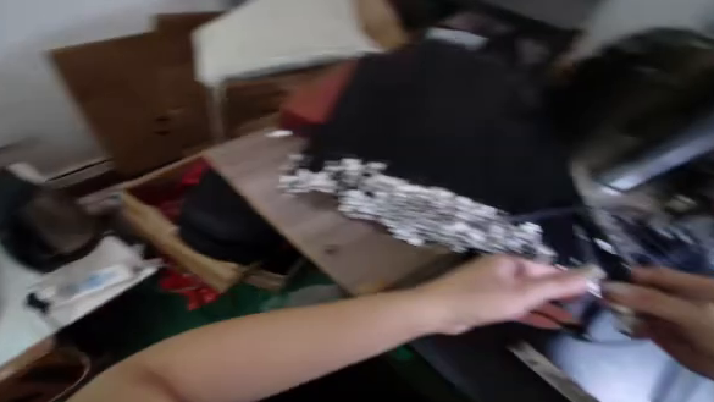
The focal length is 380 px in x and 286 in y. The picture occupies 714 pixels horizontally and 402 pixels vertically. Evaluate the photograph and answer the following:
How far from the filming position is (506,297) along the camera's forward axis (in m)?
0.27

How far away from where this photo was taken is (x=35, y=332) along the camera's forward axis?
1.939 ft

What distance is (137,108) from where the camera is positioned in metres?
0.93

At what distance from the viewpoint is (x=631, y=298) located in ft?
1.00

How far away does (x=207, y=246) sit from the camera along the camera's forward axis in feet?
2.15

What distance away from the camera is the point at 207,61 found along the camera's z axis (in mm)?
684

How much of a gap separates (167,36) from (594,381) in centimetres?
108.1

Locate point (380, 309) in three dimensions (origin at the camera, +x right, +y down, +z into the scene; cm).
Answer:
(1.5, 9.9, 25.9)

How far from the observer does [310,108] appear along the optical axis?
0.43 meters

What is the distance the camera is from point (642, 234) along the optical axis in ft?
1.55

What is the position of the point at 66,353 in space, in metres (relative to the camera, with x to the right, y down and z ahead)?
(-0.581, 0.404, 0.670)

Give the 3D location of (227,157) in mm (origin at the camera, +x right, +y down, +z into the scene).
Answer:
(-144, -62, 410)

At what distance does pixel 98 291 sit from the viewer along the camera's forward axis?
2.136ft

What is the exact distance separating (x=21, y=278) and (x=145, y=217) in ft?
0.84

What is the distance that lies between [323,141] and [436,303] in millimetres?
240
